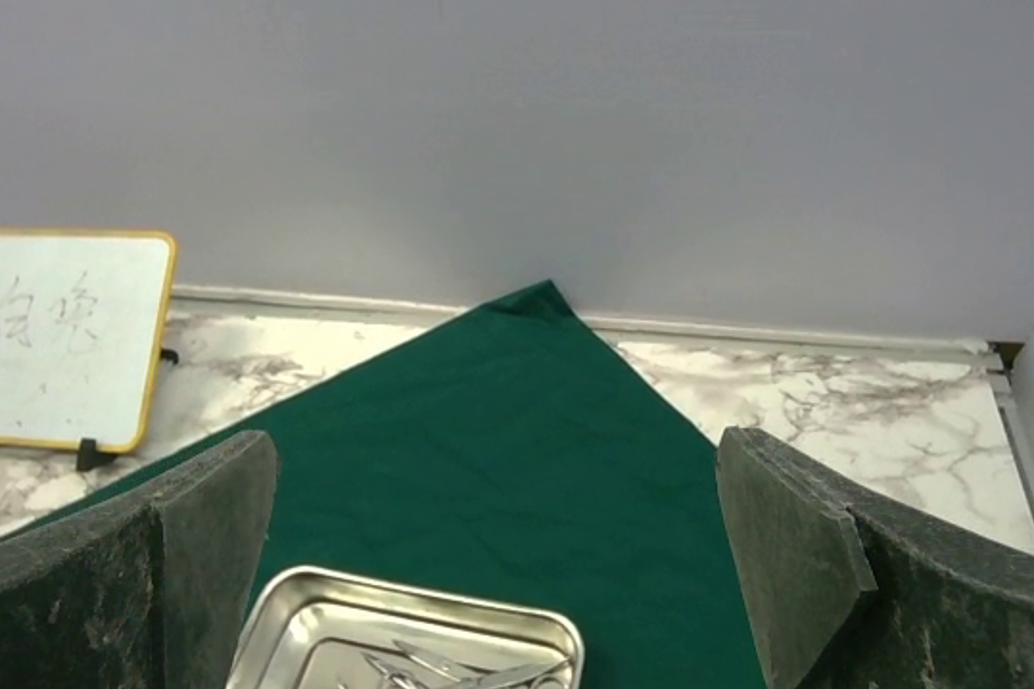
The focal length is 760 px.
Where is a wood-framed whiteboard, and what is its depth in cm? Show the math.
Location: (37, 323)
Edges: (39, 446), (44, 229)
Apparent size = √((44 - 39)² + (446 - 229)²) = 217 px
True size ≈ 21.7 cm
Distance = focal length × true size / apparent size = 760 × 21.7 / 217 = 76.0 cm
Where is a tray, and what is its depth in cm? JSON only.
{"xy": [315, 620], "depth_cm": 57.6}
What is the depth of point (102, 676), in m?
0.086
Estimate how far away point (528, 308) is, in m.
0.789
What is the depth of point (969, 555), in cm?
8.1
